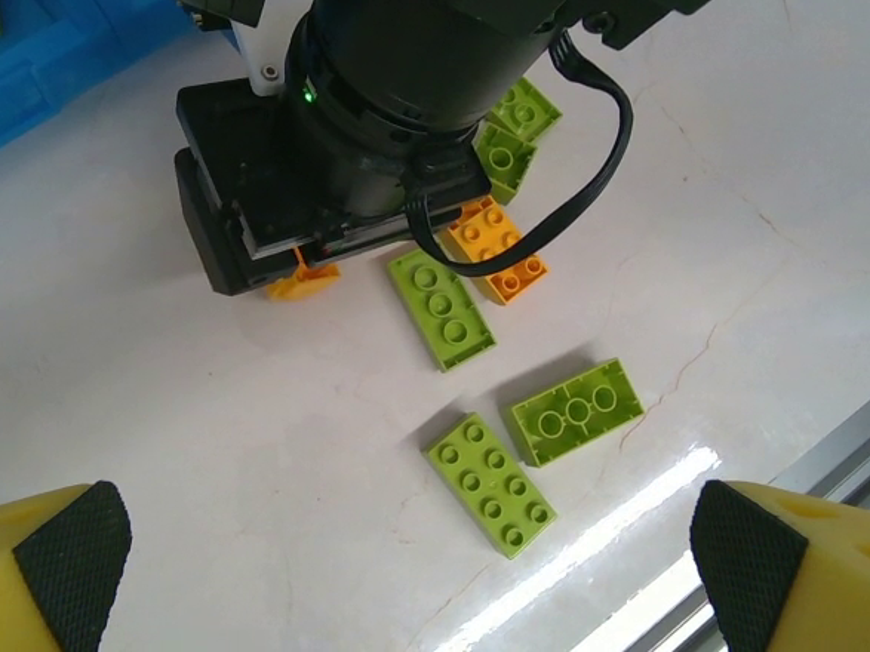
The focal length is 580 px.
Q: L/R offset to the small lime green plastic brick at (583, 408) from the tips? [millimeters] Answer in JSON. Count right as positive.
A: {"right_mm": 90}
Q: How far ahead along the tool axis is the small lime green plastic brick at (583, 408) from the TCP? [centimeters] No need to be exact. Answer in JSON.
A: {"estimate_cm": 17}
